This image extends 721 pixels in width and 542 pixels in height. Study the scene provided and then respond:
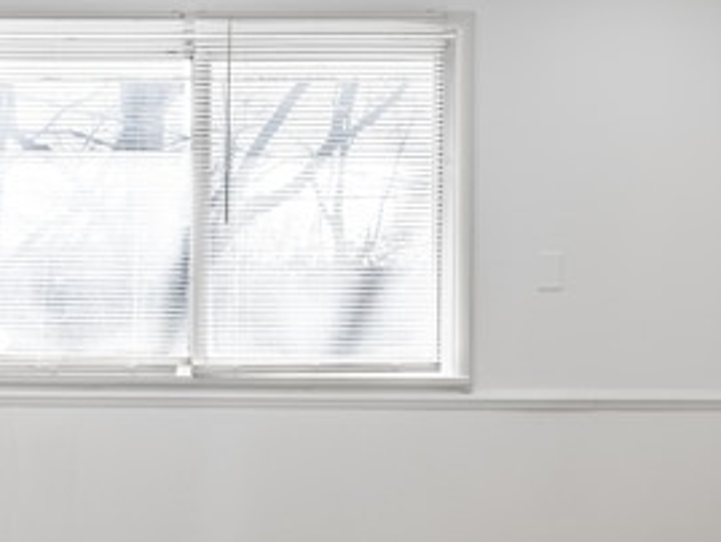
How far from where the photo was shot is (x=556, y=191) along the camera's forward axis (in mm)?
3689

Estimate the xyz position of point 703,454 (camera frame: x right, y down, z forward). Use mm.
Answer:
(1227, 662, 3566)

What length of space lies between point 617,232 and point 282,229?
1.23 m

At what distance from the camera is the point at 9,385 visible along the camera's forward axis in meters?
4.06

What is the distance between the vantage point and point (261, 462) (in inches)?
152

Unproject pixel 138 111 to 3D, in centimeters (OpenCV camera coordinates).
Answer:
(-79, -59, 404)

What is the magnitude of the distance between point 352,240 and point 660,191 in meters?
1.14

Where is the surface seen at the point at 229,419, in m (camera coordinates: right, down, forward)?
(-0.46, 0.54, 3.89)

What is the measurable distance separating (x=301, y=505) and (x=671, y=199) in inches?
68.4

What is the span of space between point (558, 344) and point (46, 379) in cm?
186

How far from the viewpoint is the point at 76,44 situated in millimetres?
4091

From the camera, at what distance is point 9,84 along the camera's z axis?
415 cm

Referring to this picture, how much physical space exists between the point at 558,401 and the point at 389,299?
2.37 ft

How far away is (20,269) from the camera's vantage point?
4106 millimetres

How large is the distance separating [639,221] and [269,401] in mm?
1489

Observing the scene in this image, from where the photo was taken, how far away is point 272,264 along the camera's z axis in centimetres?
391

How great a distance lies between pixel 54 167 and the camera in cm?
409

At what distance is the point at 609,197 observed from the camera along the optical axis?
3.66 metres
